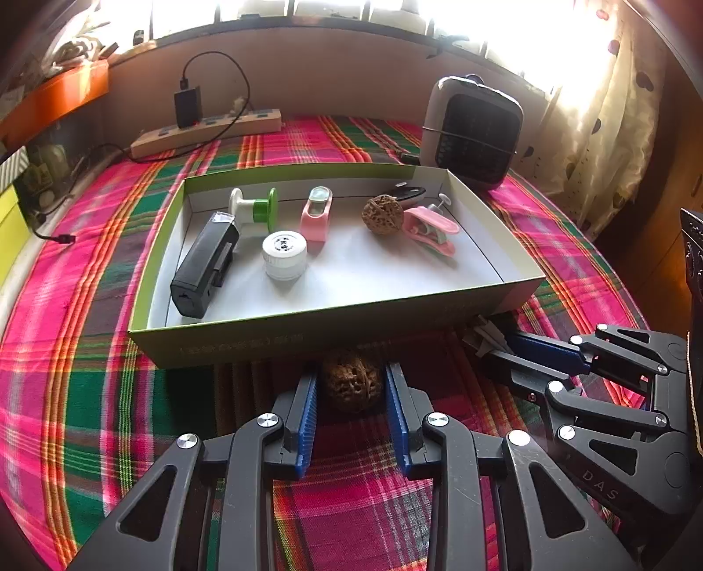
the point at x=391, y=480 depth:
101 mm
the point at x=434, y=290 depth:
174 mm
depth difference (the point at x=252, y=209 farther than the point at x=309, y=393):
73 mm
greater camera distance (the point at x=133, y=399, the point at x=271, y=178):
the point at x=271, y=178
camera range to the point at x=200, y=149:
302 mm
point-to-point distance the point at x=434, y=290–the point at x=391, y=480:
120 mm
